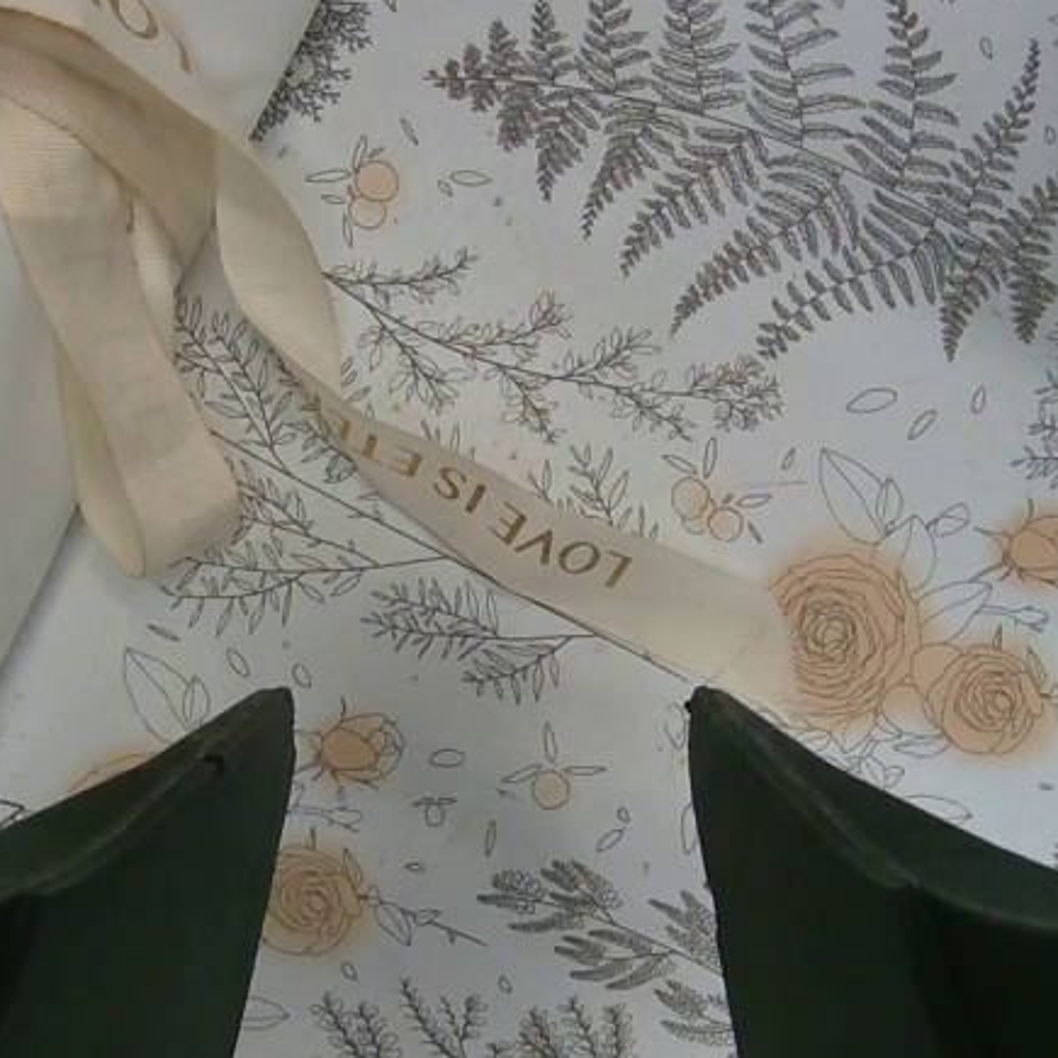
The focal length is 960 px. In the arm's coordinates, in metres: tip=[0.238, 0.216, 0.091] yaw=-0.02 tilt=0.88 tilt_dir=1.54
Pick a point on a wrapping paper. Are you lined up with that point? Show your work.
Wrapping paper: pixel (1008, 538)
Going straight down, the gripper lands at: (488, 670)
Gap right in the image ≈ 0.126 m
Gap up in the image ≈ 0.031 m
Image right, in the arm's axes = (cos(yaw), sin(yaw)) = (cos(-0.02), sin(-0.02)) = (1.000, -0.020)
Image up, in the arm's axes = (-sin(yaw), cos(yaw)) = (0.020, 1.000)
Move = gap right × image right + gap up × image up = 0.126 × (1.000, -0.020) + 0.031 × (0.020, 1.000) = (0.127, 0.028) m
Target = tip + move = (0.238, 0.216) + (0.127, 0.028) = (0.365, 0.244) m
Distance to move = √(0.127² + 0.028²) = 0.130 m
Lined up (within 0.02 m)? 0.130 ≥ 0.02, so no
